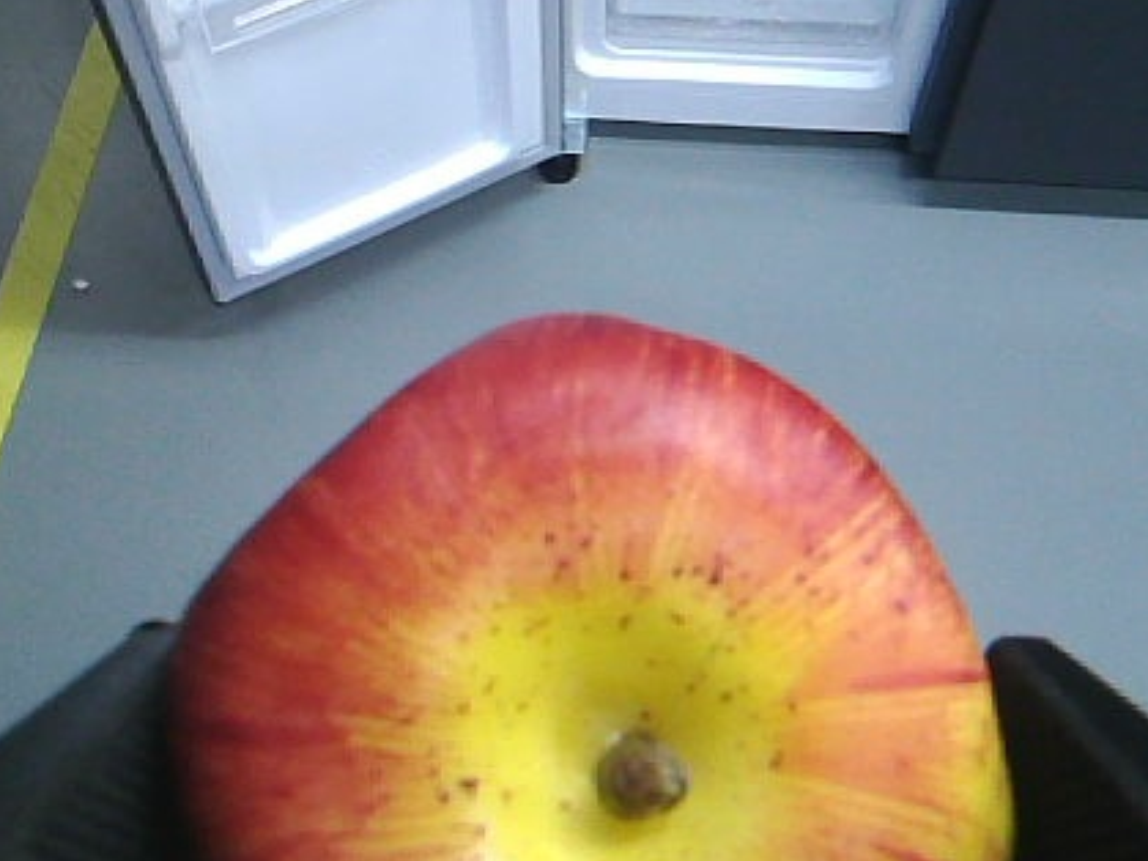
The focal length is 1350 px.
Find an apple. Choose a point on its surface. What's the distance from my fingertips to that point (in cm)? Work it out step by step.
Where the fingertips would meet: at (602, 727), depth ≈ 12.0 cm
Apple: at (590, 747), depth ≈ 10.4 cm
Ahead = object depth − fingertip depth = 10.4 − 12.0 = -1.6 cm
Right of the fingertips ≈ -0.1 cm
Down from the fingertips ≈ -0.2 cm
Straight-line distance = √(ahead² + right² + down²) = √((-1.6)² + (-0.1)² + (-0.2)²) = 1.6 cm
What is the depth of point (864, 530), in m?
0.110
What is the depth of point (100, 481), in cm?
124.3
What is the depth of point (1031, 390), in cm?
130.5
